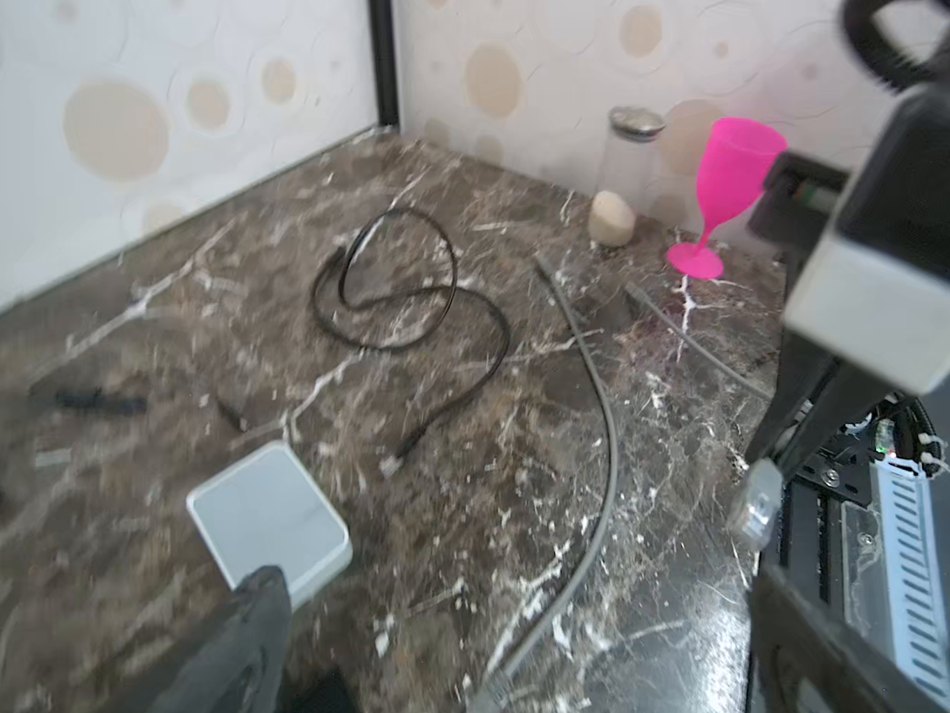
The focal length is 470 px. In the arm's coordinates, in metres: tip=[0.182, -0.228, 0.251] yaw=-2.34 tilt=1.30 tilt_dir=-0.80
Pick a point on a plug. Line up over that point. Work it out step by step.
Plug: pixel (756, 504)
Where the gripper would land: below the image
Gap right in the image ≈ 0.089 m
Gap up in the image ≈ 0.045 m
Image right, in the arm's axes = (cos(yaw), sin(yaw)) = (cos(-2.34), sin(-2.34)) = (-0.696, -0.718)
Image up, in the arm's axes = (-sin(yaw), cos(yaw)) = (0.718, -0.696)
Move = gap right * image right + gap up * image up = 0.089 * (-0.696, -0.718) + 0.045 * (0.718, -0.696) = (-0.030, -0.095) m
New position = tip + move = (0.182, -0.228) + (-0.030, -0.095) = (0.152, -0.323) m
Distance to move = sqrt((-0.030)^2 + (-0.095)^2) = 0.100 m
Lined up to begin with (within 0.02 m)? 0.100 >= 0.02, so no
